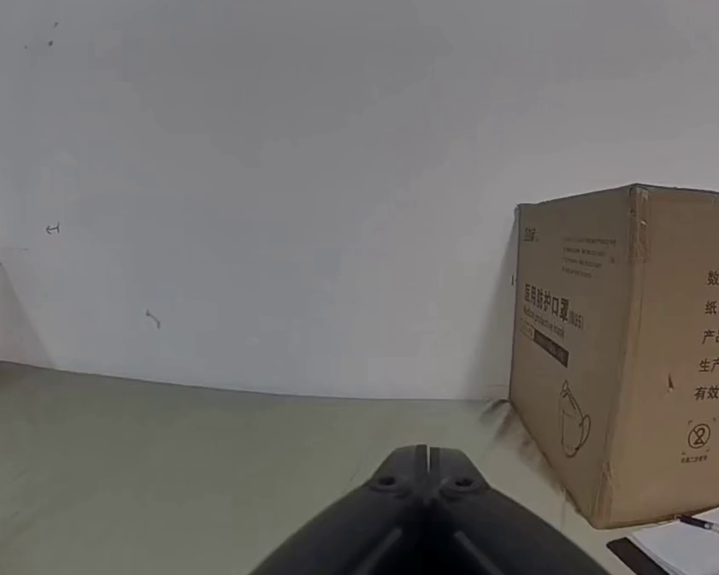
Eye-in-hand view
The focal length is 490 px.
How far off is the spot at (445, 148) from whoever took this picture?
Options: 188.4 cm | 113.7 cm
Answer: 113.7 cm
How far off is the spot at (212, 177) from whoever took this picture?
Options: 117.7 cm | 186.8 cm
Answer: 117.7 cm
How far off is the spot at (487, 96) from whoever took this picture?
Options: 557.2 cm | 190.5 cm | 325.8 cm | 111.4 cm
Answer: 111.4 cm
How far off is the spot at (88, 135) from whoever took this picture?
Options: 118.2 cm | 200.1 cm
Answer: 118.2 cm
How far off is the spot at (20, 221) from whoever took this picture?
Options: 242.0 cm | 171.7 cm | 86.5 cm | 121.9 cm
Answer: 121.9 cm
How far off is the spot at (492, 292) from whoever took this picture?
Options: 61.2 cm | 32.0 cm | 117.2 cm | 16.7 cm
Answer: 117.2 cm
